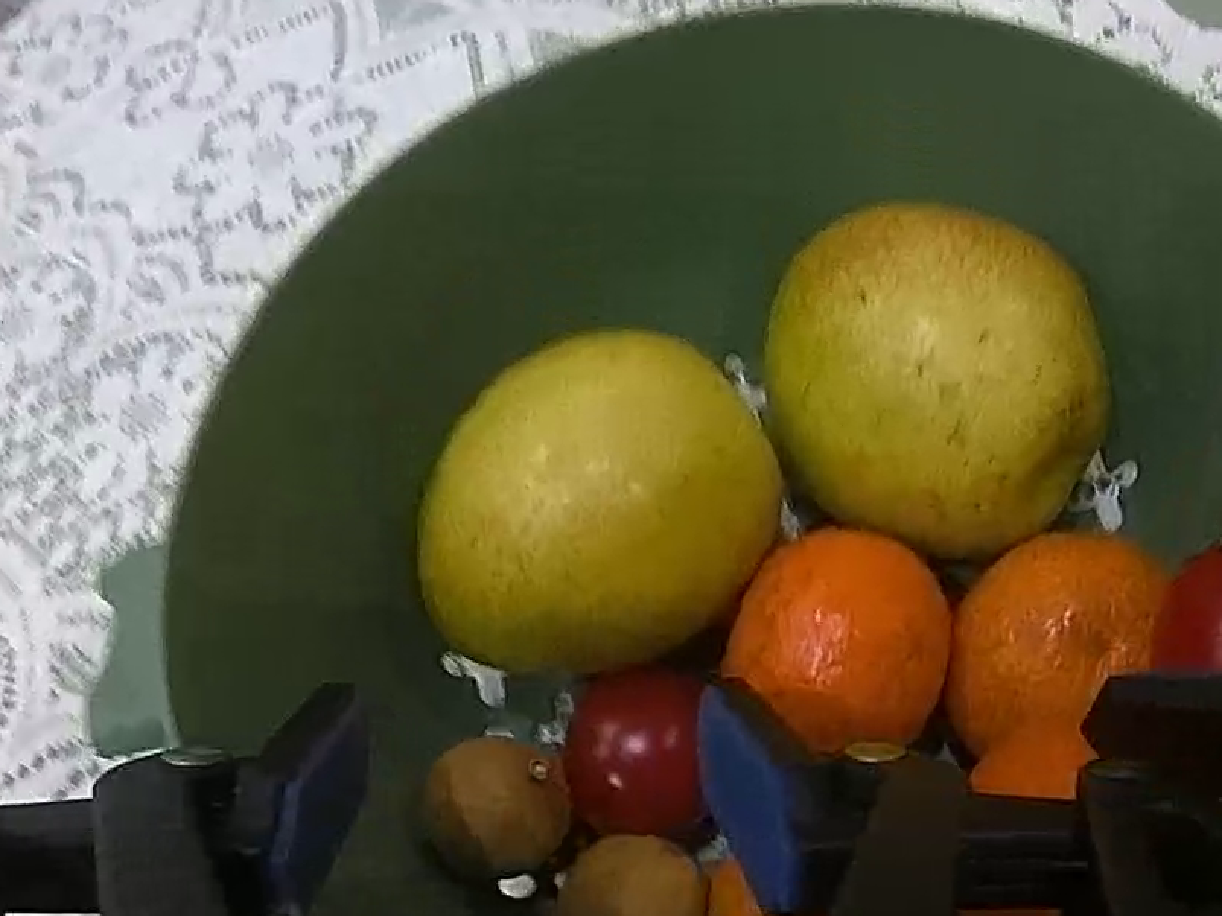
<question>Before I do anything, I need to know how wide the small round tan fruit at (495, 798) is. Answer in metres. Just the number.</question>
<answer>0.025</answer>
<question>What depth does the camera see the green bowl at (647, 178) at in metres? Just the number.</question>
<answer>0.217</answer>
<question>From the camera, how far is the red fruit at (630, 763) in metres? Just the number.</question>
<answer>0.192</answer>
